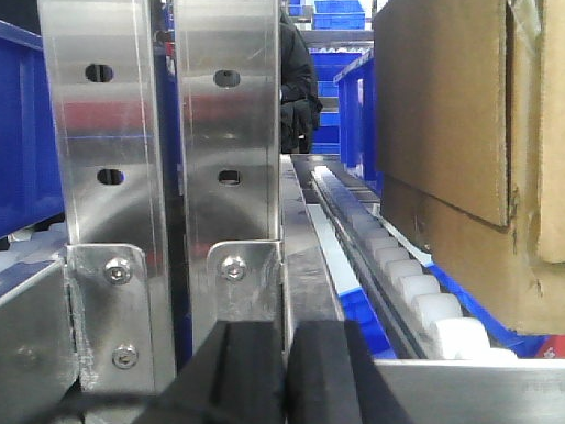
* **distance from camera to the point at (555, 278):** 258 mm.
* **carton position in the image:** (454, 92)
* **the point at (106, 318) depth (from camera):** 289 mm.
